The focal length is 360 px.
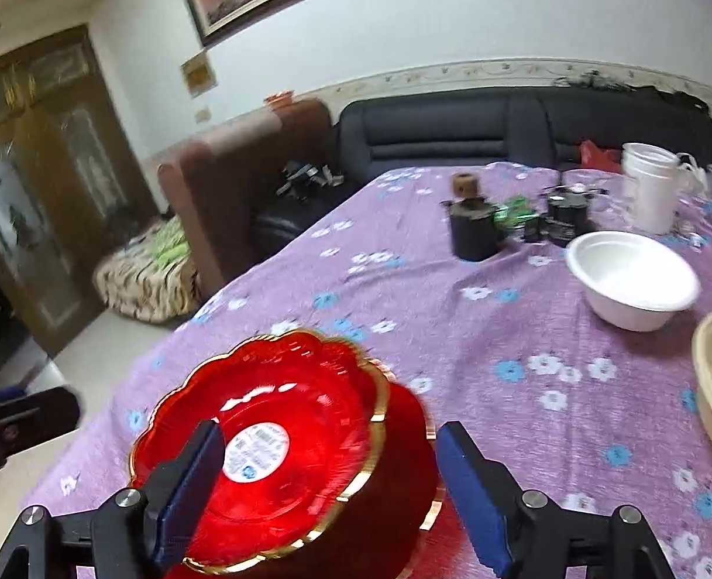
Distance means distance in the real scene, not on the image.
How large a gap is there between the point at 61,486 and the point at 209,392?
211 millimetres

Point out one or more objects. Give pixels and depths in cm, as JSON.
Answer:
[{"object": "white bowl", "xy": [630, 277], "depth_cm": 27.7}, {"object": "red scalloped bowl", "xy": [271, 452], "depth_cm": 18.5}]

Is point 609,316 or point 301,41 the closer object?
point 609,316

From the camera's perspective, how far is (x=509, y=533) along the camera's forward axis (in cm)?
6.0

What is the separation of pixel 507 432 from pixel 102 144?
3515mm

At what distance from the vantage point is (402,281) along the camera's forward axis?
0.384m

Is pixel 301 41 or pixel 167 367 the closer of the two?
pixel 167 367

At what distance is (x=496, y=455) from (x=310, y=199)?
54.27 inches

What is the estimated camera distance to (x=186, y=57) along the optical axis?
6.456ft

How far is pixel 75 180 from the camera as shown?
2.262 metres

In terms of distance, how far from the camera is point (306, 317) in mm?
367

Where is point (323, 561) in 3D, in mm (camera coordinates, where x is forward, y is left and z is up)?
(124, 12, -118)

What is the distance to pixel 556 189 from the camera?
0.386 metres

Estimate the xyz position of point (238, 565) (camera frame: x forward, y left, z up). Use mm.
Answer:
(108, 46, -111)

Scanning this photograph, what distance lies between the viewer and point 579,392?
0.221m

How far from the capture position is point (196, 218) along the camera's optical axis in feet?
4.133

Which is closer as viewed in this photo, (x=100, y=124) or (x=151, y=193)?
(x=100, y=124)

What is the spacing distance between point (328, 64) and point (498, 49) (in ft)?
2.918
